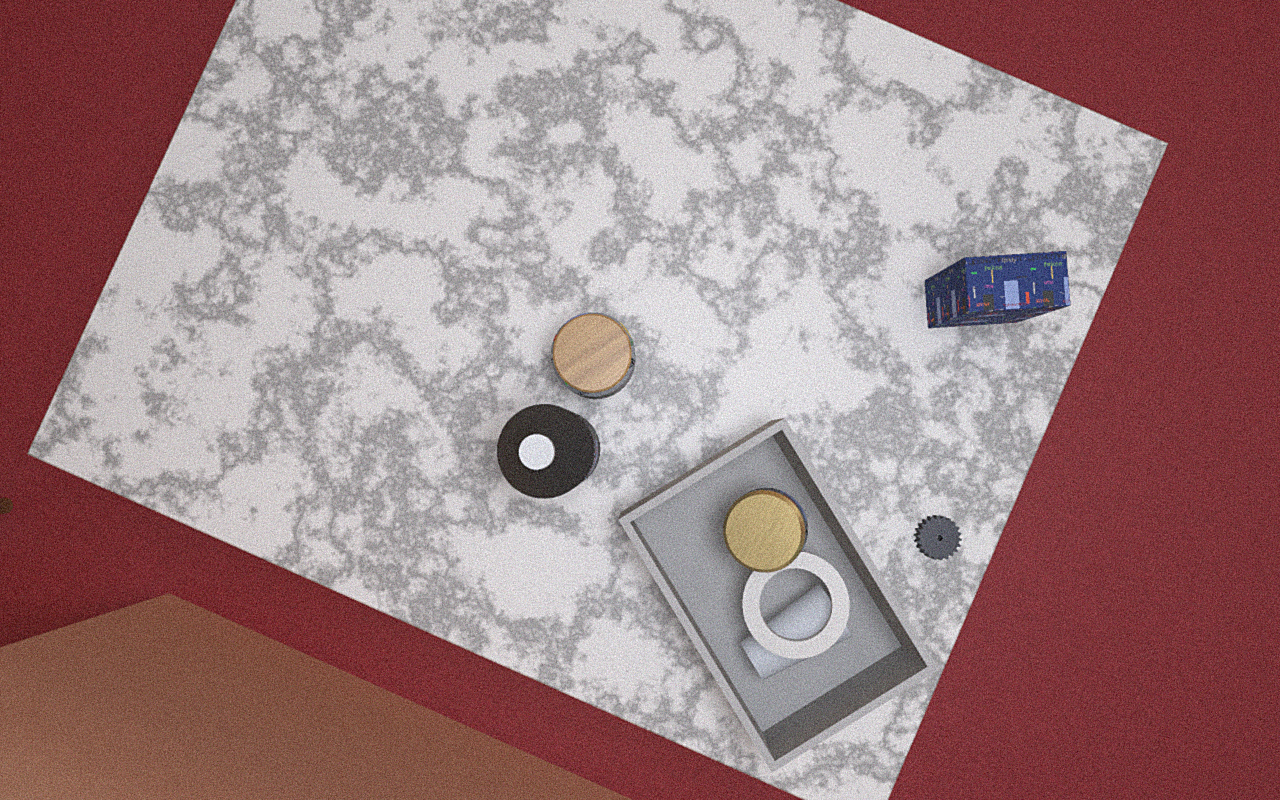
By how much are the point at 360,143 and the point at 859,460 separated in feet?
2.207

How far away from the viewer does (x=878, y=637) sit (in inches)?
50.25

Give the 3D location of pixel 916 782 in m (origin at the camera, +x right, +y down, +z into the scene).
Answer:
(0.475, 0.657, 1.956)

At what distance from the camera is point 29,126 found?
1.998 m

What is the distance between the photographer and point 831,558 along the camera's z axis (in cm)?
128.0

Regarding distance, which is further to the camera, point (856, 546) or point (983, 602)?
point (983, 602)

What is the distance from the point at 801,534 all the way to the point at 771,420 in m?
0.169

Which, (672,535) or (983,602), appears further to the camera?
(983,602)

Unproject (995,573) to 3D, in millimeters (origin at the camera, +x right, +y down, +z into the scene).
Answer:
(615, 300, 1969)

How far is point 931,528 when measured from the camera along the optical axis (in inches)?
49.74

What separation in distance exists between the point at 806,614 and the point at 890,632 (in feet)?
0.401

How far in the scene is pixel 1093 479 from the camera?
197.5cm

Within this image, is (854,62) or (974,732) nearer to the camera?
(854,62)

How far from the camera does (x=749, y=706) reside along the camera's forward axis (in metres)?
1.273

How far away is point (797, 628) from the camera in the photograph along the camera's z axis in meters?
1.216

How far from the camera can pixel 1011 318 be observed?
123.2cm

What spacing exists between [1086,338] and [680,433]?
40.19 inches
